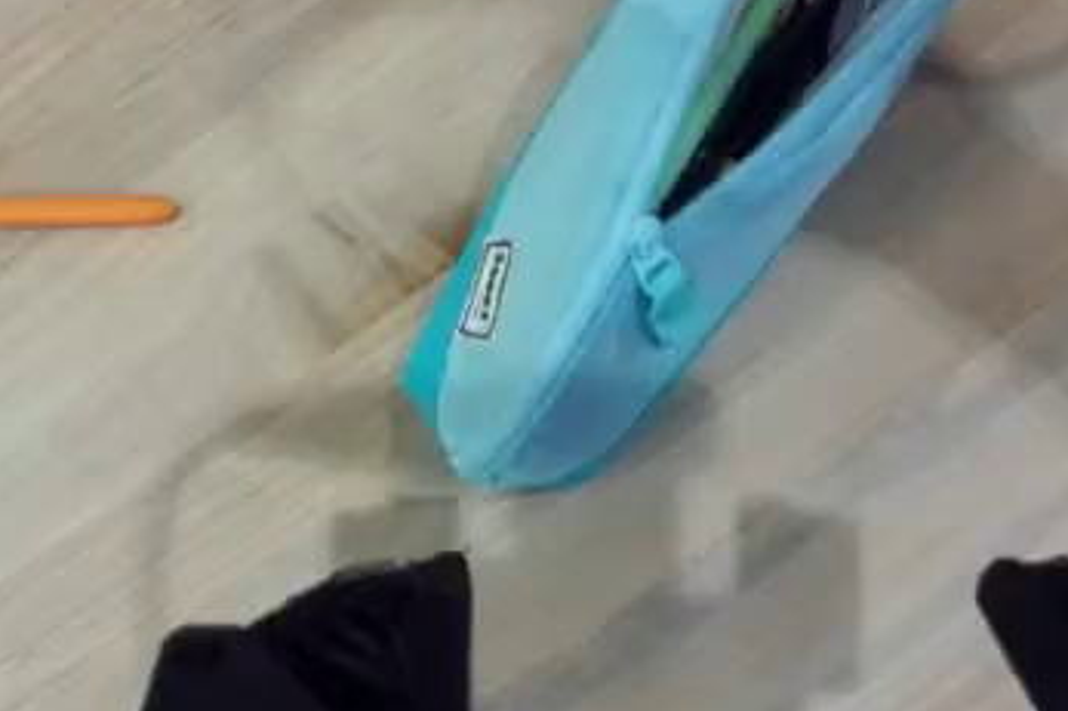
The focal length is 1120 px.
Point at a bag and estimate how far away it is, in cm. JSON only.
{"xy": [601, 275], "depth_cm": 31.9}
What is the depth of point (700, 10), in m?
0.32
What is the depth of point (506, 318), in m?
0.35
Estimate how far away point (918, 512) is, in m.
0.41
